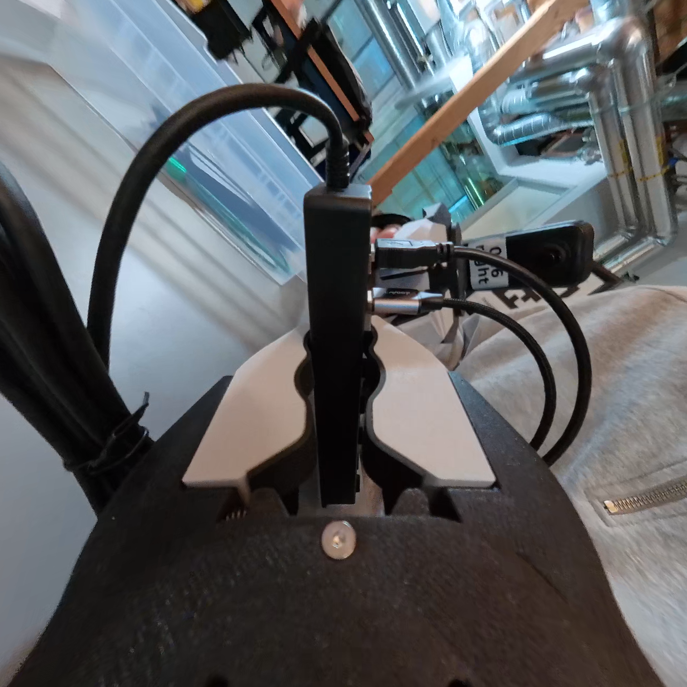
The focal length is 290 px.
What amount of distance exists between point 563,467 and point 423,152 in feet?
9.656

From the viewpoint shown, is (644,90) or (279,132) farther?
(644,90)

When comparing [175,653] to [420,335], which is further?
[420,335]

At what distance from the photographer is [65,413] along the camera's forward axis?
0.217 ft

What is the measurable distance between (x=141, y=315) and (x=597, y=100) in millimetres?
3142

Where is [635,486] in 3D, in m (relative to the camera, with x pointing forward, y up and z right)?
(0.196, -0.098, 0.199)

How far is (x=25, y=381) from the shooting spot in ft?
0.200

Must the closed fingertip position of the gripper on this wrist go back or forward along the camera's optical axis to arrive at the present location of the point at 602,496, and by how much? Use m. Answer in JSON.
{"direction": "forward", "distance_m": 0.058}

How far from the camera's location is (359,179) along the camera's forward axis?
13.756 ft

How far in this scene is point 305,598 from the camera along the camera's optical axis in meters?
0.043

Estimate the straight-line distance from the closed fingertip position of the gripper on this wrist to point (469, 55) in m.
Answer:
4.473

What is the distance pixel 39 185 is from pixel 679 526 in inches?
16.85

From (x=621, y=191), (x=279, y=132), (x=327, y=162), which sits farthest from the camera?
(x=621, y=191)

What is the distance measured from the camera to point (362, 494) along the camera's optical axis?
0.719 ft

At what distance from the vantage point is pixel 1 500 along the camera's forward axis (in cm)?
8.6

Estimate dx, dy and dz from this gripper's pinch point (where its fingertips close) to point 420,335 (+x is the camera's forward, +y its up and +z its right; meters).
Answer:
(0.010, -0.004, 0.043)

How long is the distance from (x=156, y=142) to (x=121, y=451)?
7.6 cm

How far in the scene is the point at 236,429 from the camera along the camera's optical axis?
2.95 inches

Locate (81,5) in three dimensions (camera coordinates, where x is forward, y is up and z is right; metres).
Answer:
(0.221, 0.259, -0.201)

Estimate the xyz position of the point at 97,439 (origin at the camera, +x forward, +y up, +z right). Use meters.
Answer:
(0.072, -0.024, -0.061)

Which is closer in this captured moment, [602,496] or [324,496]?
[324,496]

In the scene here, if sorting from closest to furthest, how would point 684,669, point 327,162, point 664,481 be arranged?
point 327,162 → point 684,669 → point 664,481

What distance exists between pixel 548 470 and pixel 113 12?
1.297 feet

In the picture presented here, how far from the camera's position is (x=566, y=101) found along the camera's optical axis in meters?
2.413

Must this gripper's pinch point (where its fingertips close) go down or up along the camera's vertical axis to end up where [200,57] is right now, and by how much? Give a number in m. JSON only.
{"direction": "up", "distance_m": 0.223}

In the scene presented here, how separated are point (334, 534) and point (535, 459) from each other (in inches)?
1.96

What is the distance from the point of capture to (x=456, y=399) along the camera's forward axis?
84 millimetres
